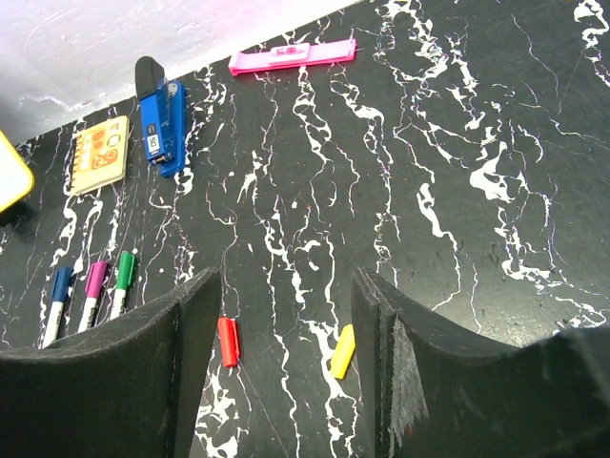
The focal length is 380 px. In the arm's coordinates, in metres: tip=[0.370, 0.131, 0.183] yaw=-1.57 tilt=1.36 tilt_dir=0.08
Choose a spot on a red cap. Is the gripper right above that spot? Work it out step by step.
Red cap: at (227, 326)
Going straight down, the gripper lands at: (370, 345)
Error right in the picture ≈ -0.121 m
Error up in the picture ≈ 0.022 m
Picture right, in the arm's axes = (cos(yaw), sin(yaw)) = (cos(-1.57), sin(-1.57)) = (0.001, -1.000)
Picture up, in the arm's axes = (-sin(yaw), cos(yaw)) = (1.000, 0.001)
Move = error right × picture right + error up × picture up = -0.121 × (0.001, -1.000) + 0.022 × (1.000, 0.001) = (0.022, 0.121) m
New position = tip + move = (0.370, 0.131) + (0.022, 0.121) = (0.392, 0.252) m
Distance to move = √(0.022² + 0.121²) = 0.123 m
Lined up (within 0.02 m)? 0.123 ≥ 0.02, so no
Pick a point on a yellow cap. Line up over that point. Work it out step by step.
Yellow cap: at (346, 345)
Going straight down, the gripper lands at: (370, 345)
Error right in the picture ≈ -0.017 m
Error up in the picture ≈ -0.001 m
Picture right, in the arm's axes = (cos(yaw), sin(yaw)) = (cos(-1.57), sin(-1.57)) = (0.001, -1.000)
Picture up, in the arm's axes = (-sin(yaw), cos(yaw)) = (1.000, 0.001)
Move = error right × picture right + error up × picture up = -0.017 × (0.001, -1.000) + (-0.001) × (1.000, 0.001) = (-0.001, 0.017) m
New position = tip + move = (0.370, 0.131) + (-0.001, 0.017) = (0.369, 0.148) m
Distance to move = √((-0.001)² + 0.017²) = 0.017 m
Already lined up (within 0.02 m)? 0.017 < 0.02, so yes
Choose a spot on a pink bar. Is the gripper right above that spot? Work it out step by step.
Pink bar: at (289, 56)
Going straight down, the gripper lands at: (370, 345)
Error right in the picture ≈ -0.061 m
Error up in the picture ≈ 0.329 m
Picture right, in the arm's axes = (cos(yaw), sin(yaw)) = (cos(-1.57), sin(-1.57)) = (0.001, -1.000)
Picture up, in the arm's axes = (-sin(yaw), cos(yaw)) = (1.000, 0.001)
Move = error right × picture right + error up × picture up = -0.061 × (0.001, -1.000) + 0.329 × (1.000, 0.001) = (0.329, 0.061) m
New position = tip + move = (0.370, 0.131) + (0.329, 0.061) = (0.699, 0.192) m
Distance to move = √(0.329² + 0.061²) = 0.335 m
Lined up (within 0.02 m)? 0.335 ≥ 0.02, so no
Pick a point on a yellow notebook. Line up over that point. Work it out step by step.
Yellow notebook: at (100, 155)
Going straight down, the gripper lands at: (370, 345)
Error right in the picture ≈ -0.324 m
Error up in the picture ≈ 0.258 m
Picture right, in the arm's axes = (cos(yaw), sin(yaw)) = (cos(-1.57), sin(-1.57)) = (0.001, -1.000)
Picture up, in the arm's axes = (-sin(yaw), cos(yaw)) = (1.000, 0.001)
Move = error right × picture right + error up × picture up = -0.324 × (0.001, -1.000) + 0.258 × (1.000, 0.001) = (0.258, 0.324) m
New position = tip + move = (0.370, 0.131) + (0.258, 0.324) = (0.628, 0.455) m
Distance to move = √(0.258² + 0.324²) = 0.414 m
Already lined up (within 0.02 m)? 0.414 ≥ 0.02, so no
